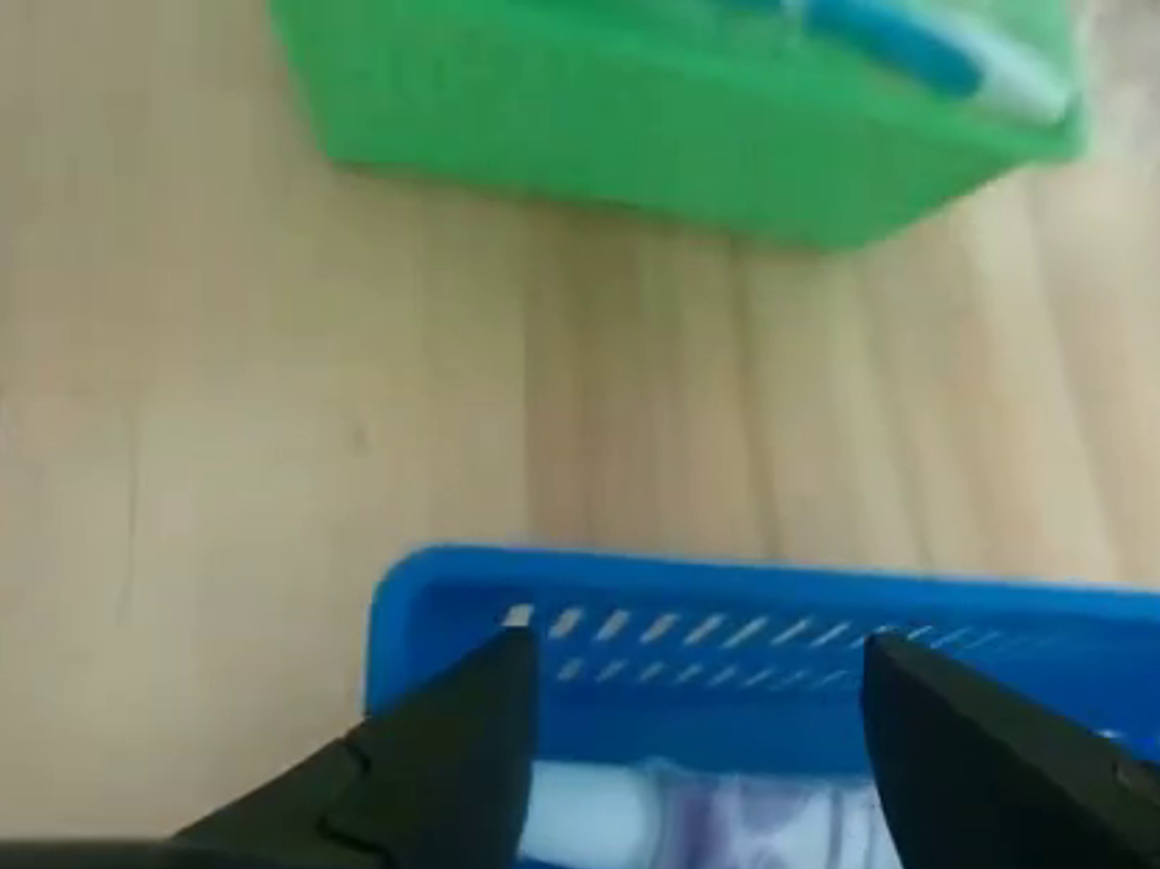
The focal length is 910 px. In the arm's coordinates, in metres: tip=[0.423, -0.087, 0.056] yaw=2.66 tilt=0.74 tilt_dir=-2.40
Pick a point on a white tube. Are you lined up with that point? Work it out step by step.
White tube: at (722, 834)
Spot straight below the gripper: (602, 708)
Error right in the picture ≈ 0.019 m
Error up in the picture ≈ -0.021 m
Picture right, in the arm's axes = (cos(yaw), sin(yaw)) = (cos(2.66), sin(2.66)) = (-0.886, 0.463)
Picture up, in the arm's axes = (-sin(yaw), cos(yaw)) = (-0.463, -0.886)
Move = error right · picture right + error up · picture up = 0.019 · (-0.886, 0.463) + (-0.021) · (-0.463, -0.886) = (-0.007, 0.027) m
New position = tip + move = (0.423, -0.087) + (-0.007, 0.027) = (0.416, -0.060) m
Length of the move = √((-0.007)² + 0.027²) = 0.028 m
Lined up (within 0.02 m)? 0.028 ≥ 0.02, so no
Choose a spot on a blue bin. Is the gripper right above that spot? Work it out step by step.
Blue bin: at (867, 607)
Spot straight below the gripper: (602, 708)
Error right in the picture ≈ 0.028 m
Error up in the picture ≈ 0.010 m
Picture right, in the arm's axes = (cos(yaw), sin(yaw)) = (cos(2.66), sin(2.66)) = (-0.886, 0.463)
Picture up, in the arm's axes = (-sin(yaw), cos(yaw)) = (-0.463, -0.886)
Move = error right · picture right + error up · picture up = 0.028 · (-0.886, 0.463) + 0.010 · (-0.463, -0.886) = (-0.029, 0.004) m
New position = tip + move = (0.423, -0.087) + (-0.029, 0.004) = (0.394, -0.083) m
Length of the move = √((-0.029)² + 0.004²) = 0.029 m
Lined up (within 0.02 m)? 0.029 ≥ 0.02, so no
